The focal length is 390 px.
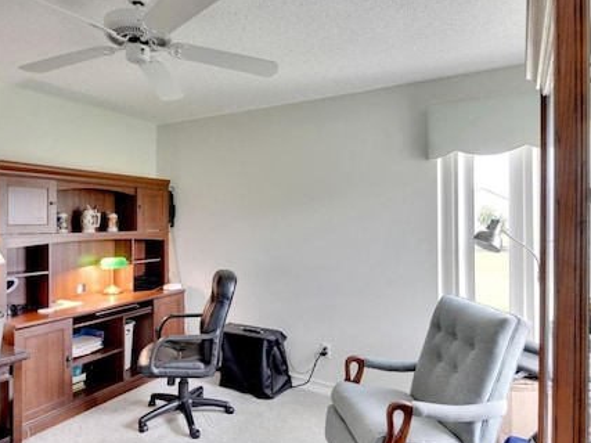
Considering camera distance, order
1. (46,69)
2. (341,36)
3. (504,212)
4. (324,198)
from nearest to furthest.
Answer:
(46,69), (341,36), (504,212), (324,198)

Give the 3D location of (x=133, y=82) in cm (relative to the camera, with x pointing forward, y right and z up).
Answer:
(284, -119, 102)

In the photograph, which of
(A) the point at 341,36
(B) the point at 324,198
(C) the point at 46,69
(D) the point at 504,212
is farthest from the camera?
(B) the point at 324,198

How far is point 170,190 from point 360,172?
2028 mm

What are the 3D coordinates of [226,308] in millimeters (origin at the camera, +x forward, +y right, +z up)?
(2706, -482, -598)

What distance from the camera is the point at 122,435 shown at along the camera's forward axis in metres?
2.51

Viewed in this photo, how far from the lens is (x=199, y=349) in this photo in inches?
112

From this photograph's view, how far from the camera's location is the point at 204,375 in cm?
260

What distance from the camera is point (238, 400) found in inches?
120

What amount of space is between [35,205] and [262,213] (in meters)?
1.75

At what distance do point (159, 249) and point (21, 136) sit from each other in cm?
148

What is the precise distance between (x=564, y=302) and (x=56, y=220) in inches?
123

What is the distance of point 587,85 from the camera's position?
32.0 inches

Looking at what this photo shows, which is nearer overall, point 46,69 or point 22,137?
point 46,69

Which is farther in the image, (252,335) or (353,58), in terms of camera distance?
(252,335)

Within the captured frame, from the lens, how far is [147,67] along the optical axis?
1802mm

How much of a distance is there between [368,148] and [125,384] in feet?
8.84

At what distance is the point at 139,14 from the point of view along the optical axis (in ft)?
4.94

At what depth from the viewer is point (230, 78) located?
2.80 meters

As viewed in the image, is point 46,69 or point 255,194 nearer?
point 46,69

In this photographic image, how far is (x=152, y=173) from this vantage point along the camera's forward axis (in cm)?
416

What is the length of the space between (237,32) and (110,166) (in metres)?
2.22

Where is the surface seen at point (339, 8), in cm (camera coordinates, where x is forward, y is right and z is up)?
(188, 21, 100)
